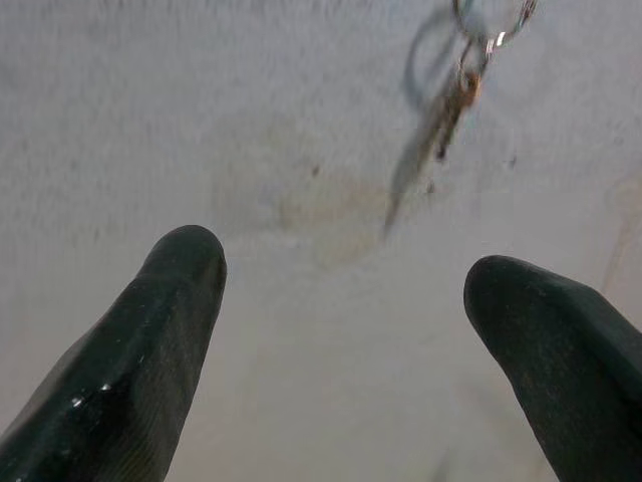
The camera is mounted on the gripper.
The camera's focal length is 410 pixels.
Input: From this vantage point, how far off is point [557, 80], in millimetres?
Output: approx. 201 millimetres
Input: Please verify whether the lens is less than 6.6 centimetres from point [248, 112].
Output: no
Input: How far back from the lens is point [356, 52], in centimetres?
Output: approx. 16.3 centimetres
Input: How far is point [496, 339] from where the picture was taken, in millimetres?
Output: approx. 93 millimetres
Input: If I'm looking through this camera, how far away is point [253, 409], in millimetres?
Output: approx. 244 millimetres
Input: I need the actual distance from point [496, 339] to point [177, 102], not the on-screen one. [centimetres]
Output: approx. 13.1 centimetres
